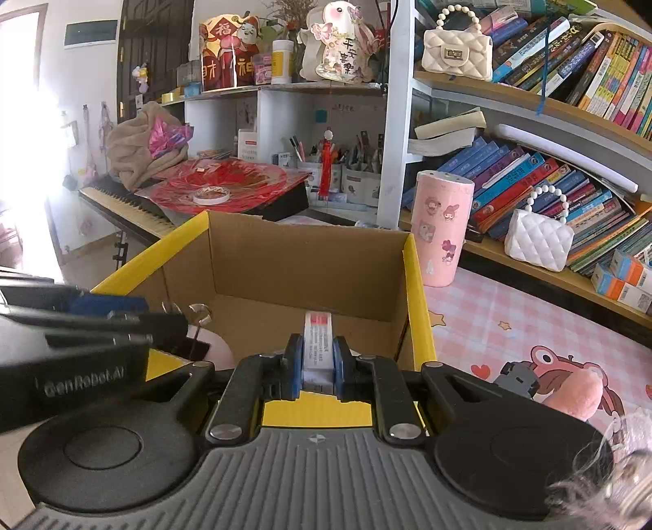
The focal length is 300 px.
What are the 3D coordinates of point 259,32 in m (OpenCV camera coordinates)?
(-0.167, -0.711, 0.691)

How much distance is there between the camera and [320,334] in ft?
0.404

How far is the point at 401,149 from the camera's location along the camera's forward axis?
49.2 cm

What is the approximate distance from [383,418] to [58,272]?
8.498 feet

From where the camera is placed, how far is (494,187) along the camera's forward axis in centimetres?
48.6

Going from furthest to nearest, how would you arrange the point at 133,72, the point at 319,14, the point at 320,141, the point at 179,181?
the point at 133,72 > the point at 179,181 > the point at 320,141 > the point at 319,14

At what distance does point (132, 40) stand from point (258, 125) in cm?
184.0

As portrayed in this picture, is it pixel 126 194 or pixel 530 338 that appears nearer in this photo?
pixel 530 338

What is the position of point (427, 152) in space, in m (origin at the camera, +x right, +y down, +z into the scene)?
(0.207, -0.218, 0.507)

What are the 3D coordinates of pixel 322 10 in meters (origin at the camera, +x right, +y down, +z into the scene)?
(0.014, -0.493, 0.419)

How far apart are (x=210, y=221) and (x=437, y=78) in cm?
43.2

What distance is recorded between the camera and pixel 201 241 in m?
0.334

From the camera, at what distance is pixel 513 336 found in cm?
33.6

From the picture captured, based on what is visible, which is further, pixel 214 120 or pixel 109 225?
pixel 109 225

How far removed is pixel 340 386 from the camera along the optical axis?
0.094 m

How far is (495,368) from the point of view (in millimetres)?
289

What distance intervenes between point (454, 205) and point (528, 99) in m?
0.239

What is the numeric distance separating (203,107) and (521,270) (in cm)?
110.0

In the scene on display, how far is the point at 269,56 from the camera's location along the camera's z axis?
671 millimetres

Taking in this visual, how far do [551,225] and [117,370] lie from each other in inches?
22.60

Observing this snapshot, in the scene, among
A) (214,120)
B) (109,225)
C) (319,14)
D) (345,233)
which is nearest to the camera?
(345,233)

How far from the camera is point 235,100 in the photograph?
104.5 cm

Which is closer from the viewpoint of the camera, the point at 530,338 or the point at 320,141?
the point at 530,338
